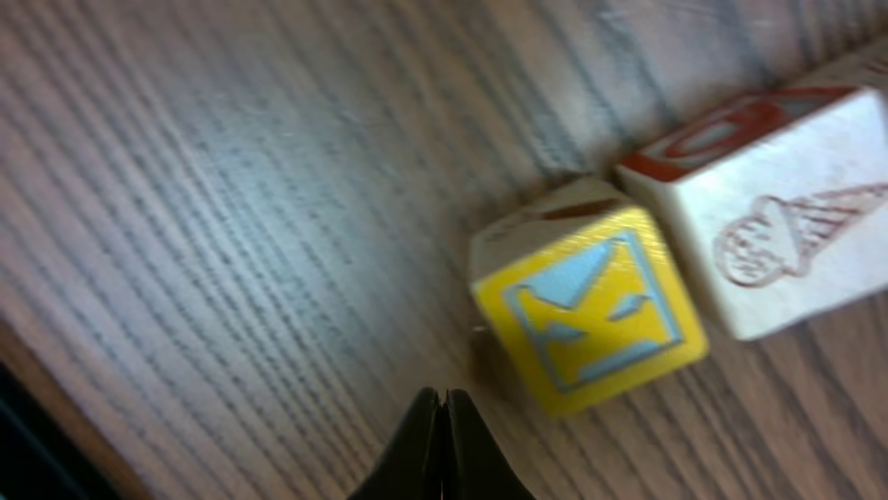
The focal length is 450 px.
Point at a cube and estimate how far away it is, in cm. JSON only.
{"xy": [577, 286], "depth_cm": 7.3}
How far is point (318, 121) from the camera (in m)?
0.098
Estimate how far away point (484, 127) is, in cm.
9.6
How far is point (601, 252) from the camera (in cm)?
7.1
